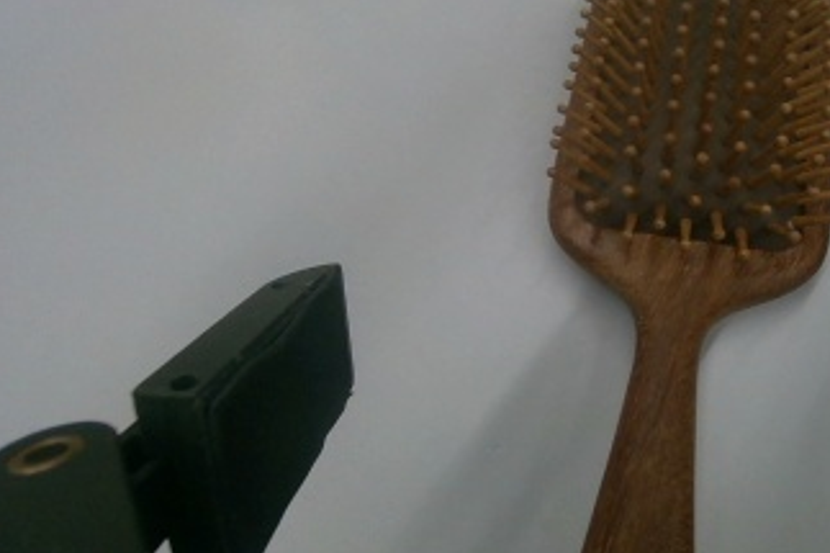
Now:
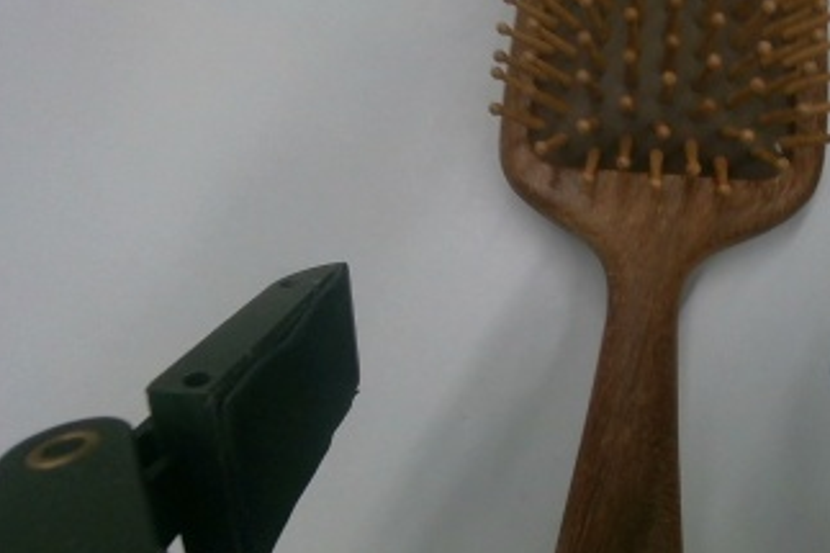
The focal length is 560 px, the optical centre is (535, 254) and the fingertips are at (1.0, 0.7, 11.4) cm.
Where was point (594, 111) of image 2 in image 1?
[636, 181]
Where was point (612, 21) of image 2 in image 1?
[655, 110]
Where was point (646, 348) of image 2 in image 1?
[669, 389]
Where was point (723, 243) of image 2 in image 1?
[741, 303]
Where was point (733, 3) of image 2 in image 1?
[756, 105]
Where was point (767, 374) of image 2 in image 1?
[776, 425]
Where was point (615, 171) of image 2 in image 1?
[649, 233]
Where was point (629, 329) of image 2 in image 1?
[654, 371]
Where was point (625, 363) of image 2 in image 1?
[650, 401]
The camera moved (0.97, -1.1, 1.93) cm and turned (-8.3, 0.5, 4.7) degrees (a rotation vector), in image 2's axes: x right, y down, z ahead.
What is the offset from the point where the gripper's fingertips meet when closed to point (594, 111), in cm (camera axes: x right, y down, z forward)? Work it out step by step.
Match in image 1: (636, 181)
Lens distortion: small
Without the rotation = (636, 181) rotated by (8.3, -0.5, -4.7) degrees = (624, 88)
Shift in x = 624 - 594 = 30 px
Pixels from centre = 624 - 535 = 89 px
Depth = (focal length · move right - pixels from centre · move ahead) / shift = (560 · 0.97 - 89 · 1.93) / 30 = (543.2 - 171.77) / 30 = 371.43 / 30 = 12.4 cm
Right of the camera = (x - centre x) · depth / focal length = (594 - 535) · 12.4 / 560 = 1.3 cm
Down from the camera = (y - centre y) · depth / focal length = (111 - 254) · 12.4 / 560 = -3.2 cm
Offset = (right, down, depth) - fingertips = (1.3, -3.2, 12.4) - (1.0, 0.7, 11.4) = (0.3, -3.9, 1.0) cm
Between the fingers? no
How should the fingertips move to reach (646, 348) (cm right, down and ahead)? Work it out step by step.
Match in image 1: (669, 389)
Lens distortion: small
Without the rotation = (669, 389) rotated by (8.3, -0.5, -4.7) degrees = (668, 295)
Shift in y = 295 - 348 = -53 px
Pixels from centre = 295 - 254 = 41 px
Depth = (focal length · move down - pixels from centre · move ahead) / shift = (560 · (-1.1) - 41 · 1.93) / (-53) = (-616 - 79.13) / (-53) = -695.13 / (-53) = 13.1 cm
Right of the camera = (x - centre x) · depth / focal length = (646 - 535) · 13.1 / 560 = 2.6 cm
Down from the camera = (y - centre y) · depth / focal length = (348 - 254) · 13.1 / 560 = 2.2 cm
Offset = (right, down, depth) - fingertips = (2.6, 2.2, 13.1) - (1.0, 0.7, 11.4) = (1.6, 1.5, 1.7) cm
Between the fingers? no
